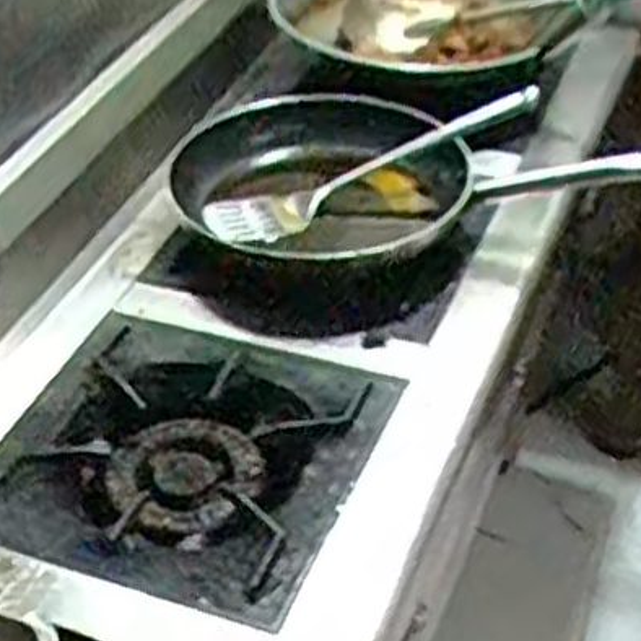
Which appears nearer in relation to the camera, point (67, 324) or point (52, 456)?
point (52, 456)

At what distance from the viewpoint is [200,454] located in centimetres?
99.0

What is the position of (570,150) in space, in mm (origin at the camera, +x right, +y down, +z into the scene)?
(287, -195, 1399)

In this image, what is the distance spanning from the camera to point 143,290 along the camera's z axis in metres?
1.13

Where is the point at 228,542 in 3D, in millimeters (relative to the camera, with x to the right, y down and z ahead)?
(-70, 170, 884)

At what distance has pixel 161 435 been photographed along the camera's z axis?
3.307 ft

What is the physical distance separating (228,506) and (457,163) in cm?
47.8

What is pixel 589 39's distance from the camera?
1.40 meters

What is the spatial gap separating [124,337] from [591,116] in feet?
2.21

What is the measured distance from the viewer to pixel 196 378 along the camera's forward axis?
1.04 m

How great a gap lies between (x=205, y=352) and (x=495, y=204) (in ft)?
1.12

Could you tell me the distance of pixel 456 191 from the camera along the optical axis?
48.02 inches

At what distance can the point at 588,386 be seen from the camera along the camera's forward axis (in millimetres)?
1990

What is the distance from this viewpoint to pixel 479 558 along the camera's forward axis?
5.950 feet

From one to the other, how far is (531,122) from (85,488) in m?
0.61

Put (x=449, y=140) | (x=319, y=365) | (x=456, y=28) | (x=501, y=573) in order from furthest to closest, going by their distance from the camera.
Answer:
(x=501, y=573), (x=456, y=28), (x=449, y=140), (x=319, y=365)

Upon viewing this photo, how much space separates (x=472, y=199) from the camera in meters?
1.20

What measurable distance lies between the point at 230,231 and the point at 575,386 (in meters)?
0.95

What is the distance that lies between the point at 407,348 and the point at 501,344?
0.09 m

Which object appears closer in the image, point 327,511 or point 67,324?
point 327,511

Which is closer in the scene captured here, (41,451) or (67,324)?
(41,451)

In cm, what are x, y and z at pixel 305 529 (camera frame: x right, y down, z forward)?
(-1.1, 15.8, 87.8)

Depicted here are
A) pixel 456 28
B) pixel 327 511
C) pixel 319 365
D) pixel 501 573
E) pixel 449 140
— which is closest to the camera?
pixel 327 511
